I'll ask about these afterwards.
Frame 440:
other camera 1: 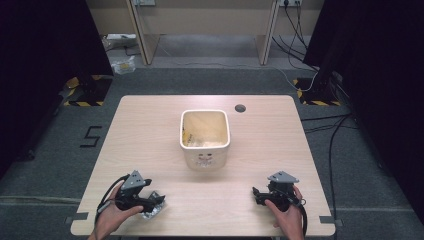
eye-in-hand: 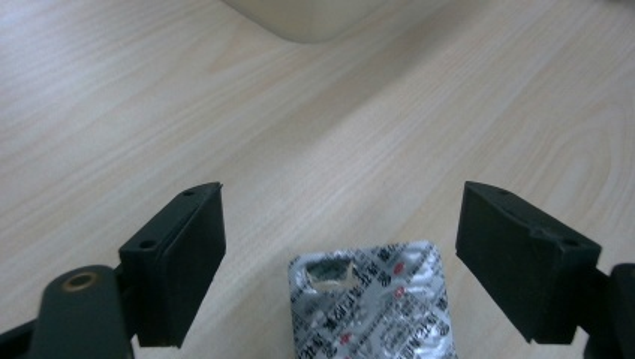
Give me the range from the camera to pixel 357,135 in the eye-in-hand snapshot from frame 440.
approx. 0.170 m
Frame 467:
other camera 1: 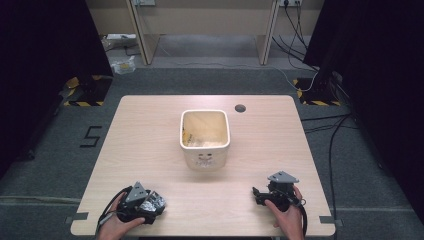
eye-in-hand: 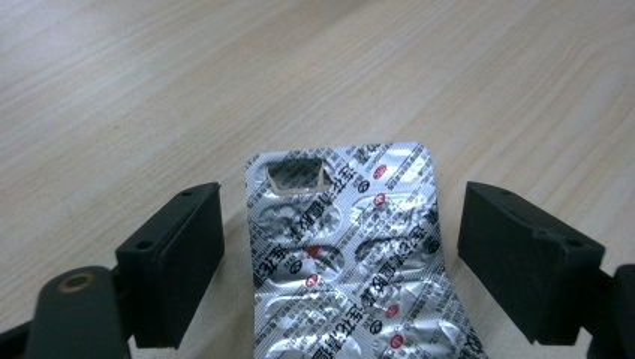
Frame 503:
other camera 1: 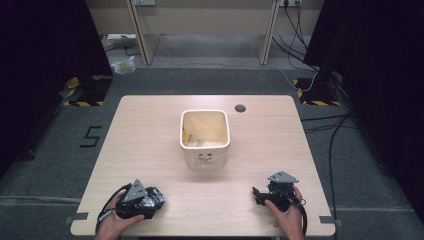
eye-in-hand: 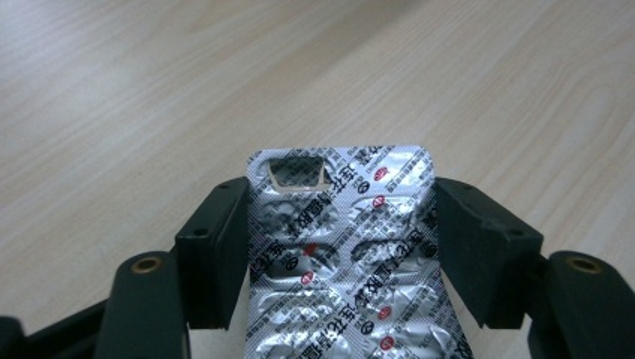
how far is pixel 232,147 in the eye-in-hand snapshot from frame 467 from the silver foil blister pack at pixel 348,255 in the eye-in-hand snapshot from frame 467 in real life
approx. 0.060 m
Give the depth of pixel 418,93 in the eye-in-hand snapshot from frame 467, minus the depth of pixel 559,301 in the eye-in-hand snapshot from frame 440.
0.071 m
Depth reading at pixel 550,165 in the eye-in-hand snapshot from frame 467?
approx. 0.123 m
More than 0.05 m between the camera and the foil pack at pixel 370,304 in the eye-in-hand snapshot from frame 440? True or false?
true
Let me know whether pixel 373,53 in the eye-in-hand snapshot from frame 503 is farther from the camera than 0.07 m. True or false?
true
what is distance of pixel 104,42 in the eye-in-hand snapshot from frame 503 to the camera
approx. 0.174 m
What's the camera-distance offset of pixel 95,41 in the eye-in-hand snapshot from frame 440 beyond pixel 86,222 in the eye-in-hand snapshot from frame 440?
approx. 0.055 m
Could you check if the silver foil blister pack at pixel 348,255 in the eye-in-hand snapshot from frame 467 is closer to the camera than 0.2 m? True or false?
true
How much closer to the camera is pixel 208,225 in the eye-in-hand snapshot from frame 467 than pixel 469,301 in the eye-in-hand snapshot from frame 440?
0.051 m
